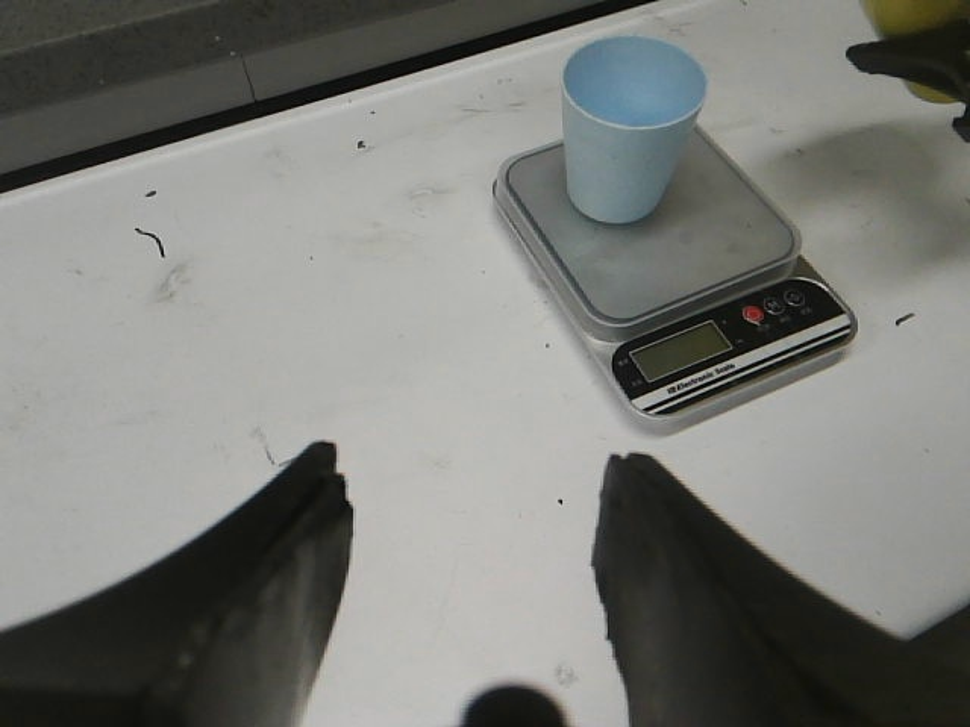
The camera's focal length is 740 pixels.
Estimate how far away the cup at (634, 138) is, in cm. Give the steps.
Real size ≈ 9.9 cm
Edges: (634, 37), (634, 220)
Apparent size = 220 - 37 = 183 px
Depth = focal length · real size / apparent size = 740 · 9.9 / 183 = 40.0 cm
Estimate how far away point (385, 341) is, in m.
0.441
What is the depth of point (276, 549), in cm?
8.5
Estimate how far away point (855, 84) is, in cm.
57.3
